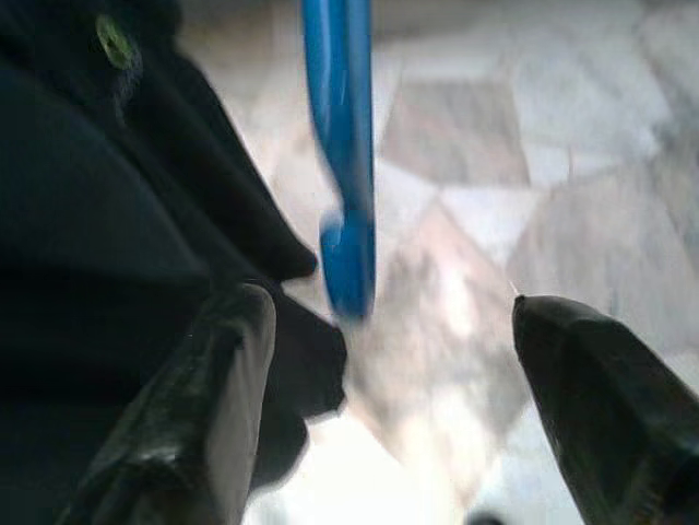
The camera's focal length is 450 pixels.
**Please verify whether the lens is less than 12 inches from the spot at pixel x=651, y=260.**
nope

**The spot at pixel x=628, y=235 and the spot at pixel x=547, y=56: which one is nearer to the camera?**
the spot at pixel x=628, y=235

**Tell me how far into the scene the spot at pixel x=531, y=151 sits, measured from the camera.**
33.6 inches

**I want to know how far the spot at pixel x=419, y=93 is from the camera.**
37.8 inches

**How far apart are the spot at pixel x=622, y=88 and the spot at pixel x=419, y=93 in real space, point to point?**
15.5 inches

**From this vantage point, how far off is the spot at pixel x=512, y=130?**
34.6 inches

